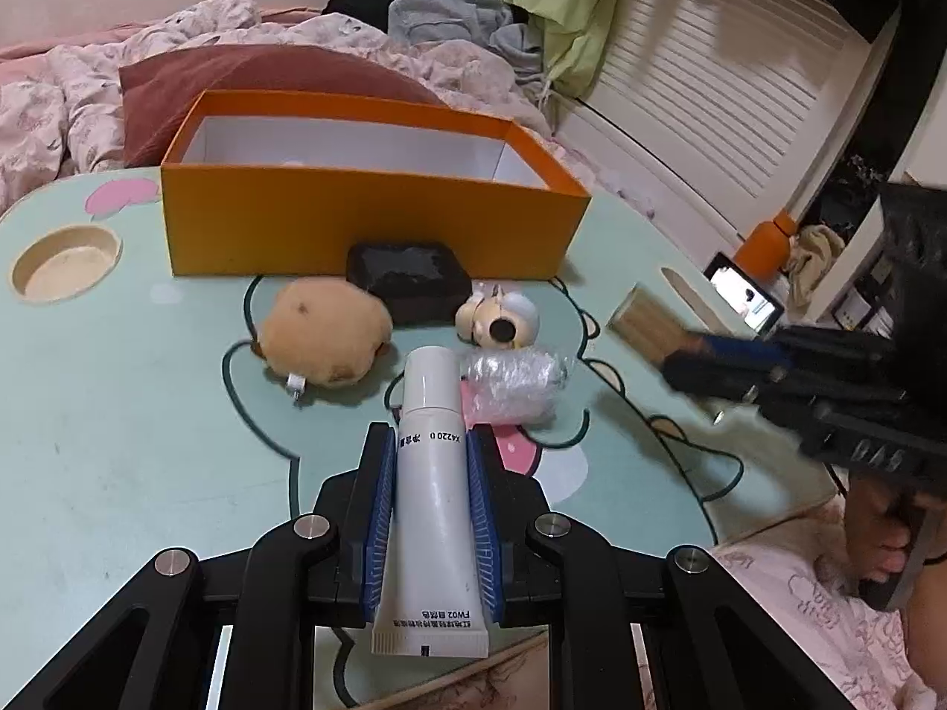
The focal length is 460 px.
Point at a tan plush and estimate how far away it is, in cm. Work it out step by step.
Pixel: (323, 332)
Edges: (273, 305), (373, 362)
Size in pixels = √((373 − 273)² + (362 − 305)²) = 115 px
Physical size ≈ 4.8 cm
Depth = focal length × physical size / size in pixels = 460 × 4.8 / 115 = 19.2 cm
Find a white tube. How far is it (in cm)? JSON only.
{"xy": [430, 607], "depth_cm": 8.7}
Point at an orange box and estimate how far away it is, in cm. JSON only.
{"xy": [269, 181], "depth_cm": 19.8}
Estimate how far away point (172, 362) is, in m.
0.18
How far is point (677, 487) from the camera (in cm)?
19.2
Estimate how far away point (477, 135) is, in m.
0.34
